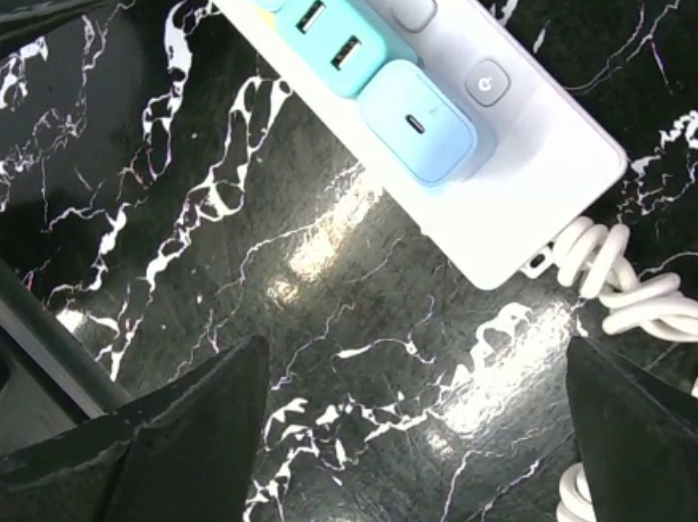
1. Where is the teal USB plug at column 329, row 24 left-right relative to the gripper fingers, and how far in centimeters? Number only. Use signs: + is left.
+2.9
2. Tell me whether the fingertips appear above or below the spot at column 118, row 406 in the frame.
above
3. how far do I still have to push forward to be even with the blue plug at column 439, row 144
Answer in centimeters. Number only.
8.4
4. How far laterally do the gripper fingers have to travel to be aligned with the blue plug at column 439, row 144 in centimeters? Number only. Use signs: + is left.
-0.8
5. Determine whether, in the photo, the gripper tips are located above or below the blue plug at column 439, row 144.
below
